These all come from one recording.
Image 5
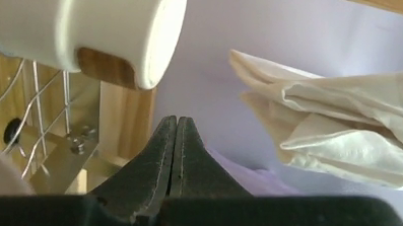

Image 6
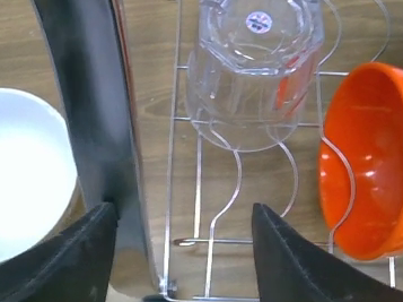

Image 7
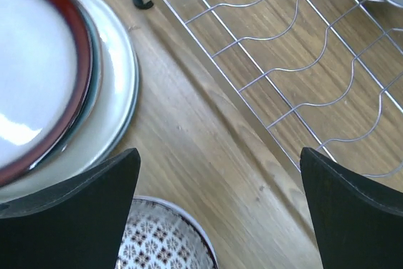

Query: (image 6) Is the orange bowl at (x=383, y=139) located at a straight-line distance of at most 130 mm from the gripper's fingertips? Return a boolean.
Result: False
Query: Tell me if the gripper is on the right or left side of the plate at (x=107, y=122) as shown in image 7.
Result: Right
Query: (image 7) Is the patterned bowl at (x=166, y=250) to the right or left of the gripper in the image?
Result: Left
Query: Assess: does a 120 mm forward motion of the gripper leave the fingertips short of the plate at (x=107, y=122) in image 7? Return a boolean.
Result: False
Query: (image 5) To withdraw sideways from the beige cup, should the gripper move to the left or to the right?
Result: Right
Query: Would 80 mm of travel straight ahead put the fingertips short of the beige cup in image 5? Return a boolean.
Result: False
